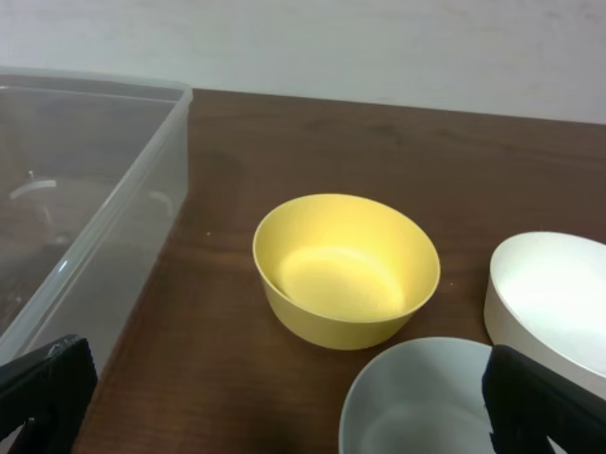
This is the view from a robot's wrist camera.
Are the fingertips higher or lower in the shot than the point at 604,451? higher
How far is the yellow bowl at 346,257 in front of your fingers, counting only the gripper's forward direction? 209 mm
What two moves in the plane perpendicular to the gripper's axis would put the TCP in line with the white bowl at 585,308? right: 211 mm / down: 100 mm
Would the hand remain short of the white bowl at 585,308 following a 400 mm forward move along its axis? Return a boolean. false
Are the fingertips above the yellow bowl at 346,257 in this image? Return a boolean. false
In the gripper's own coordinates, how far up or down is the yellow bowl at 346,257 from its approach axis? down: 85 mm
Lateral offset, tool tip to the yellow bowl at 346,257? right: 48 mm
